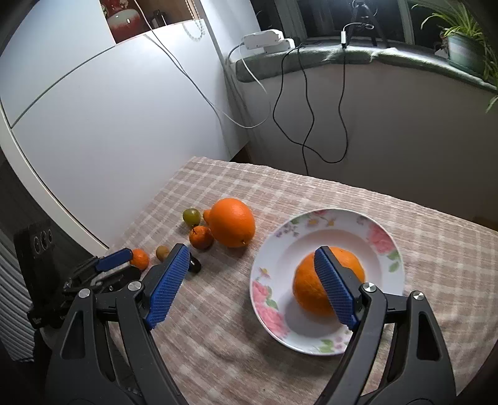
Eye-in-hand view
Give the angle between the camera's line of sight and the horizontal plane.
44°.
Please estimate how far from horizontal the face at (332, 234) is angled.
32°.
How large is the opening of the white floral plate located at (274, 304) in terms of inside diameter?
16.6 centimeters.
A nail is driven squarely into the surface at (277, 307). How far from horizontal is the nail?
56°.
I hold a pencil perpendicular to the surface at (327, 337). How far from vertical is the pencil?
34°.
